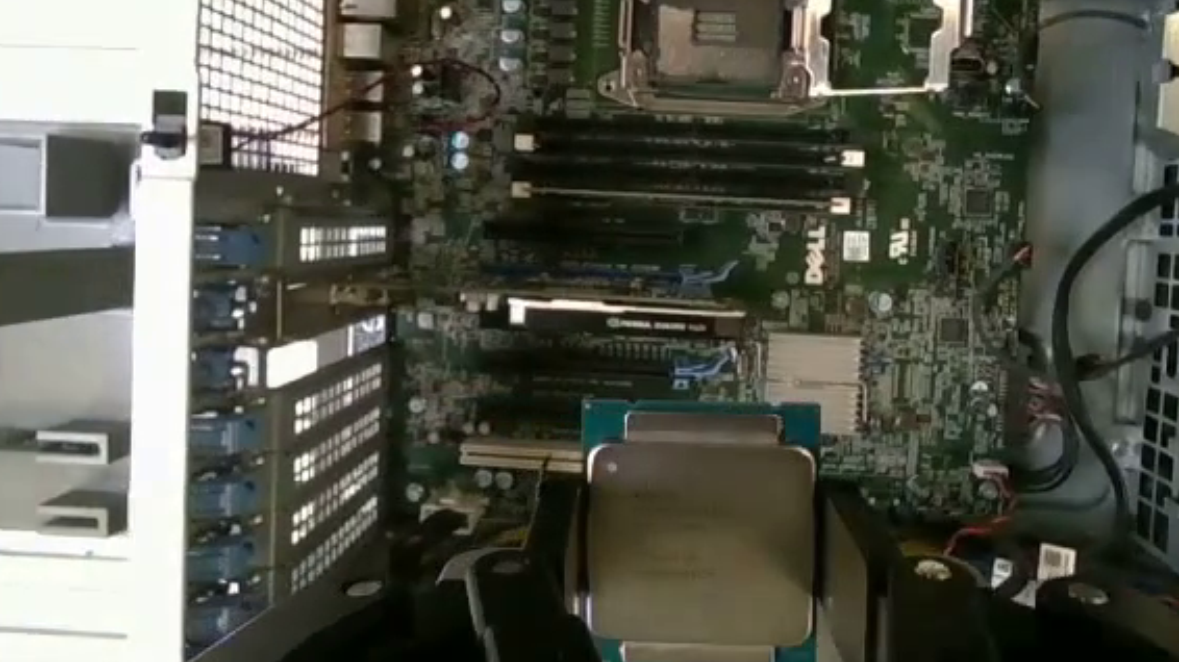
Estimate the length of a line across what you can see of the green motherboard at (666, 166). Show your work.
Real span ~ 28.6 cm
Edges: (398, 161), (1025, 174)
Span in pixels = sqrt((1025 - 398)**2 + (174 - 161)**2) = 627 px
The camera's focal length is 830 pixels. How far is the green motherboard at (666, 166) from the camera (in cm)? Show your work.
Depth = focal length * real span / span in pixels = 830 * 28.6 / 627 = 37.9 cm
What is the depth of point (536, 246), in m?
0.38
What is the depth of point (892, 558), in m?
0.12
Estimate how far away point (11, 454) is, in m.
0.39
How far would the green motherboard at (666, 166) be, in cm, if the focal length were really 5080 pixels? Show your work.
Depth = focal length * real span / span in pixels = 5080 * 28.6 / 627 = 231.7 cm
